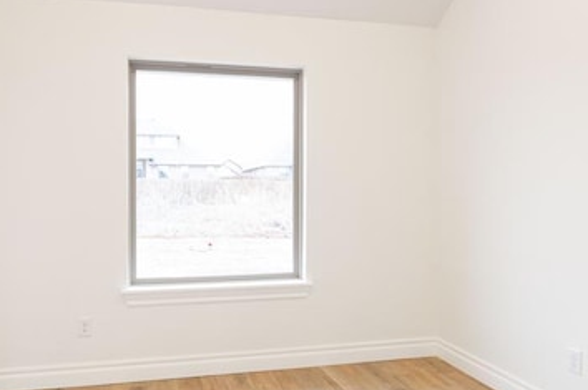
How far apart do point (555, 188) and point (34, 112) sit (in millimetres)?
2966

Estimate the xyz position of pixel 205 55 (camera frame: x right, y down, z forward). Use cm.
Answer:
(-59, -91, 299)

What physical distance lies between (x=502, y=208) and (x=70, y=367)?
2.81 metres

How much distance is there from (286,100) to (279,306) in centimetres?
145

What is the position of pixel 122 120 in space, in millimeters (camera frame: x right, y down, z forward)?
(-1086, -467, 2826)

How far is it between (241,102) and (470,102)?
1526 millimetres

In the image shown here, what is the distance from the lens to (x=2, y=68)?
2609 millimetres

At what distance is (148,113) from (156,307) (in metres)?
1.29

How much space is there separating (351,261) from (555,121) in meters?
1.49

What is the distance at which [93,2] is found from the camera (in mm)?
2765

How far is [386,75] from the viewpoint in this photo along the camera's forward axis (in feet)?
11.1

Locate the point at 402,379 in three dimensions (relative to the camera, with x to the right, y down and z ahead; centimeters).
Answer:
(68, 119, 302)

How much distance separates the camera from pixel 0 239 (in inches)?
103

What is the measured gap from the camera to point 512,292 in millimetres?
2837

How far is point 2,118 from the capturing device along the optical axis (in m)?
2.61

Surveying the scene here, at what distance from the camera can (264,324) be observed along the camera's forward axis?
3111 millimetres

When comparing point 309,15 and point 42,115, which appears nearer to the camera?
point 42,115

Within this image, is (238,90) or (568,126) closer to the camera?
(568,126)

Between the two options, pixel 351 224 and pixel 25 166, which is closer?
pixel 25 166

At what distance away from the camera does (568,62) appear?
8.13ft

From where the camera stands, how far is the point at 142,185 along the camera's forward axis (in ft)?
9.98
